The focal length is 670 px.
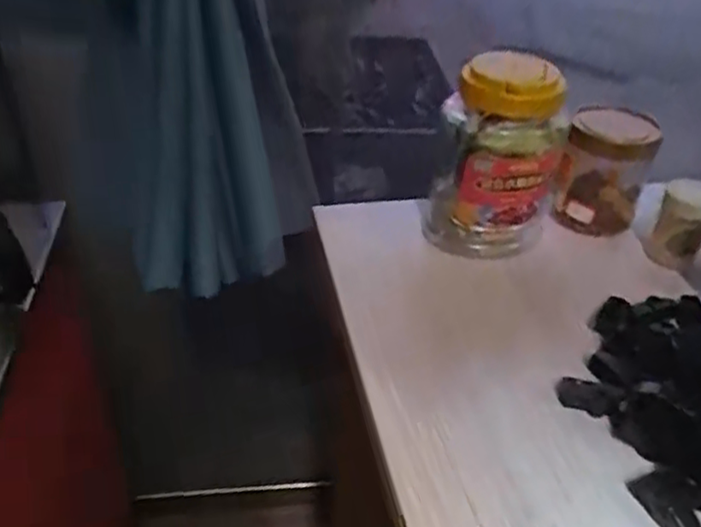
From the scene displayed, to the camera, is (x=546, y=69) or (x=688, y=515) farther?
(x=546, y=69)

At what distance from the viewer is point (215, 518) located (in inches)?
49.86

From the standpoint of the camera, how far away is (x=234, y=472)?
1.103 meters

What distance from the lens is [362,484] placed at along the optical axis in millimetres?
1230

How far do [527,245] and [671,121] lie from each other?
545mm

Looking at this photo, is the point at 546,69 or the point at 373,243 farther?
the point at 373,243

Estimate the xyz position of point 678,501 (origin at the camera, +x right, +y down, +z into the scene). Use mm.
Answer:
(204, 148, 418)

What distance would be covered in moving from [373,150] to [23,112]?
0.689 meters

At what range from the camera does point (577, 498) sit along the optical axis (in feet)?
1.389

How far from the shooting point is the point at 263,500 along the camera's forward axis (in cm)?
125.0

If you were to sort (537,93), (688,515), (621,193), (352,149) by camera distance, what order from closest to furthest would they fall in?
(688,515) < (537,93) < (621,193) < (352,149)

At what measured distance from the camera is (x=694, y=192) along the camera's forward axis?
0.593m

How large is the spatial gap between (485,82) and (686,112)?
1.991 ft

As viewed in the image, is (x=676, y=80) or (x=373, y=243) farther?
(x=676, y=80)

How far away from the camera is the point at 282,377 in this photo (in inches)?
37.61

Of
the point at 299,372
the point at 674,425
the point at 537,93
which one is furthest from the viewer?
the point at 299,372

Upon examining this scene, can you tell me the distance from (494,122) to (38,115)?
0.455 m

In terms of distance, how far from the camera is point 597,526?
40.8 cm

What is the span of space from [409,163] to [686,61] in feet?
1.681

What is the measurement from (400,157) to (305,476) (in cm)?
62.1

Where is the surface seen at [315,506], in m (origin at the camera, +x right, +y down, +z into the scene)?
(-0.063, 0.445, 1.234)

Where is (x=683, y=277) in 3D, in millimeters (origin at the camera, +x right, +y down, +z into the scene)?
(314, 13, 635)

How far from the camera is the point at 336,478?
1232mm
